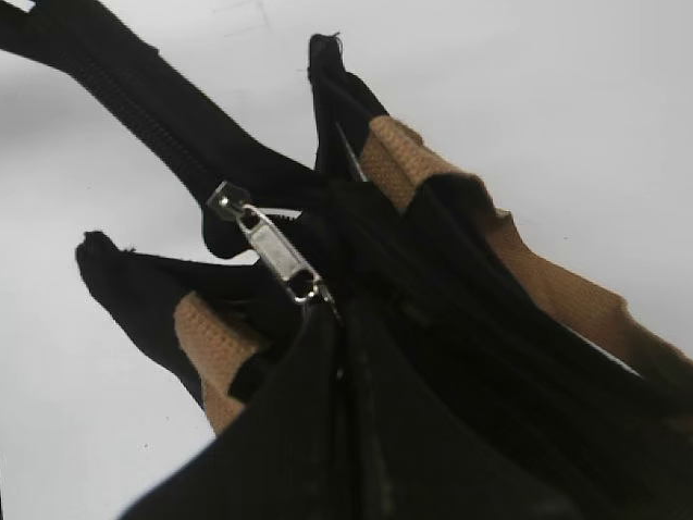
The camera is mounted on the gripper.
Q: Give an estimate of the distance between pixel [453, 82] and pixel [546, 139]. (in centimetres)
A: Approximately 7.7 centimetres
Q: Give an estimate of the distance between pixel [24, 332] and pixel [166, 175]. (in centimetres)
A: Approximately 13.3 centimetres
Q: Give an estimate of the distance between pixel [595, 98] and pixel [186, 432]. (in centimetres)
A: Approximately 34.1 centimetres
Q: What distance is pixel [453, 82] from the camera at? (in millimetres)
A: Approximately 376 millimetres
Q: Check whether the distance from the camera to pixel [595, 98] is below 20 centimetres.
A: No
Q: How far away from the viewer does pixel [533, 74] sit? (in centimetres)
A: Approximately 37.3 centimetres
